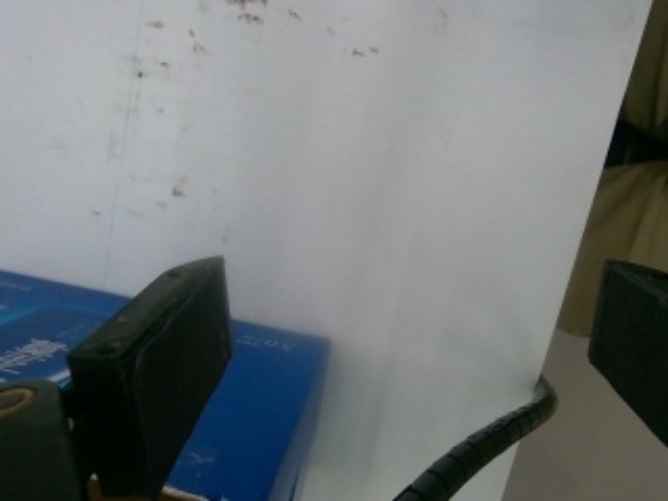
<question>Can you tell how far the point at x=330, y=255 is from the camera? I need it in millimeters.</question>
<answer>293 millimeters.</answer>
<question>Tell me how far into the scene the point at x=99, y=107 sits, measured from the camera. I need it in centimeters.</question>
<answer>29.8 centimeters.</answer>
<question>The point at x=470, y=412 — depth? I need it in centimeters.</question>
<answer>29.7 centimeters.</answer>
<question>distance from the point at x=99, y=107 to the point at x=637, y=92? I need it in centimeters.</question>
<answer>42.6 centimeters.</answer>
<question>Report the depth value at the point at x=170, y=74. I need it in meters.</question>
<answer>0.289 meters.</answer>
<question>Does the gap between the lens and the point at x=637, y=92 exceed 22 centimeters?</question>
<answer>Yes.</answer>
